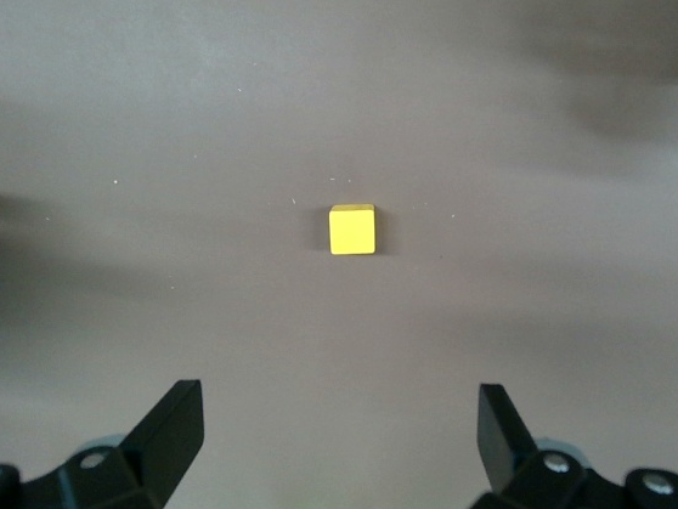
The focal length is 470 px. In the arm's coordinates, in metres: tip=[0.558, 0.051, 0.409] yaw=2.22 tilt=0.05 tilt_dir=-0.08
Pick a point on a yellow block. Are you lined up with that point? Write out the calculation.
Yellow block: at (352, 221)
Spot straight below the gripper: (374, 228)
Offset right in the picture ≈ -0.024 m
Offset up in the picture ≈ 0.007 m
Picture right, in the arm's axes = (cos(yaw), sin(yaw)) = (cos(2.22), sin(2.22)) = (-0.605, 0.797)
Picture up, in the arm's axes = (-sin(yaw), cos(yaw)) = (-0.797, -0.605)
Move = offset right · picture right + offset up · picture up = -0.024 · (-0.605, 0.797) + 0.007 · (-0.797, -0.605) = (0.009, -0.023) m
Target = tip + move = (0.558, 0.051) + (0.009, -0.023) = (0.567, 0.028) m
Distance to move = √(0.009² + (-0.023)²) = 0.025 m
Lined up (within 0.02 m)? 0.025 ≥ 0.02, so no
